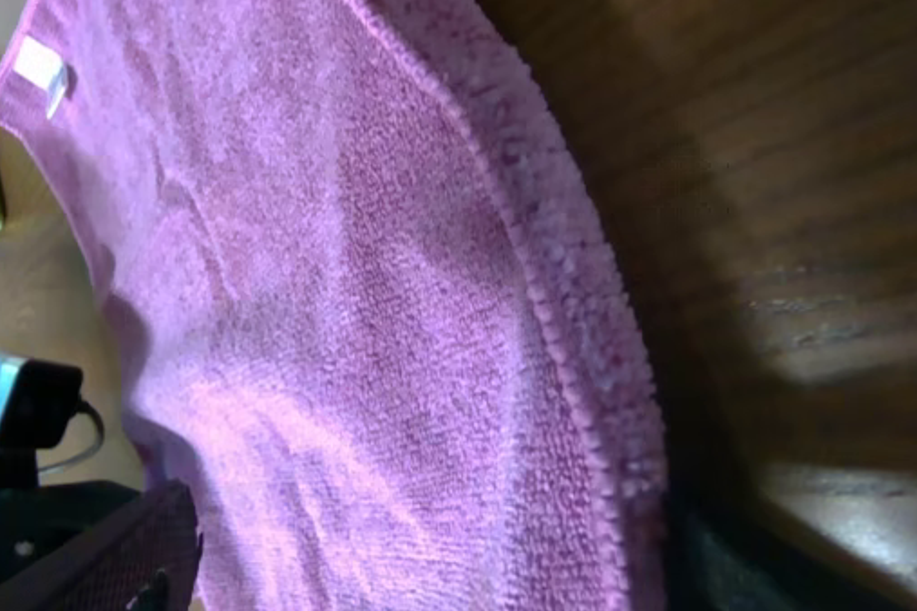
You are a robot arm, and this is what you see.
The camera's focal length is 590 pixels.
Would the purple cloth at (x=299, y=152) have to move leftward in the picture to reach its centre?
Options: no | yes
no
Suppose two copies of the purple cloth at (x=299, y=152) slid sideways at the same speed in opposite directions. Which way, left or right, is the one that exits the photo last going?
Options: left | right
right
